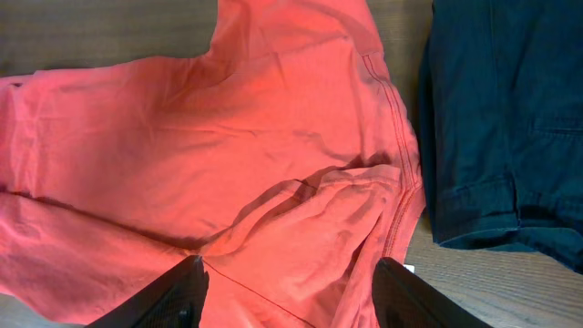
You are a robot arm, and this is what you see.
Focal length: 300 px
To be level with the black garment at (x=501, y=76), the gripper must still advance 0.18 m.
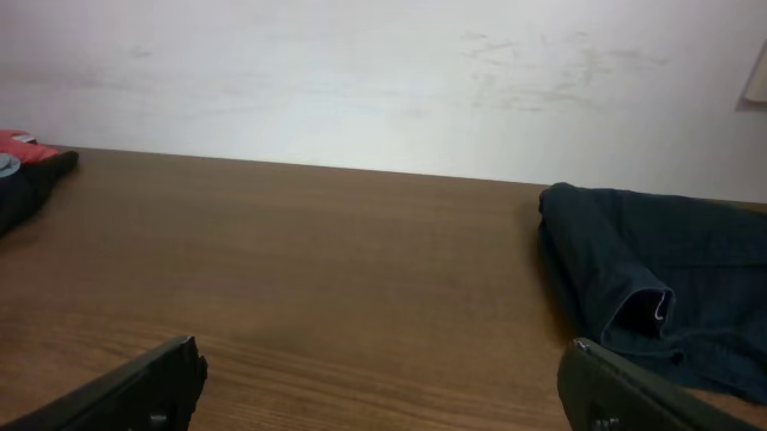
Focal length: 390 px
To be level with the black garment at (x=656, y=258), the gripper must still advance 0.24 m.
